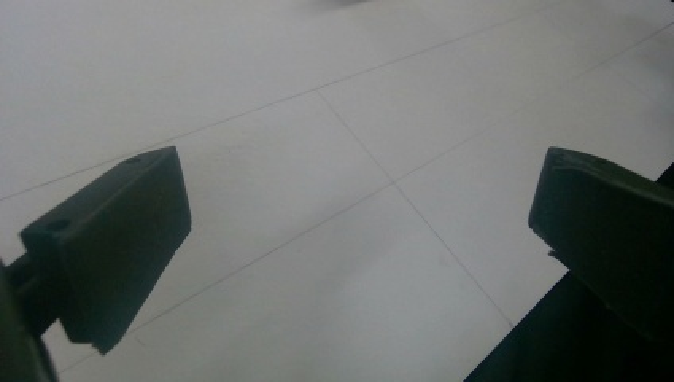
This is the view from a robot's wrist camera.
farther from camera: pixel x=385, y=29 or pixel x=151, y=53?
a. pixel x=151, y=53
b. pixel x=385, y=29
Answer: b. pixel x=385, y=29
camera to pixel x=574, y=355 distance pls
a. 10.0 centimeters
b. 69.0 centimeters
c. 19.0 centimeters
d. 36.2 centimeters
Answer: c. 19.0 centimeters
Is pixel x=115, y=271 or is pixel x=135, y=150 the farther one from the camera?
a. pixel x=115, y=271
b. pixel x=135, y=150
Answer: b. pixel x=135, y=150
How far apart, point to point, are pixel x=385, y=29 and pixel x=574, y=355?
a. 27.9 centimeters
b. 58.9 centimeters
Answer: a. 27.9 centimeters
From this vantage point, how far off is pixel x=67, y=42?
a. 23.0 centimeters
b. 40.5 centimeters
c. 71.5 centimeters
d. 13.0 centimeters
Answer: a. 23.0 centimeters
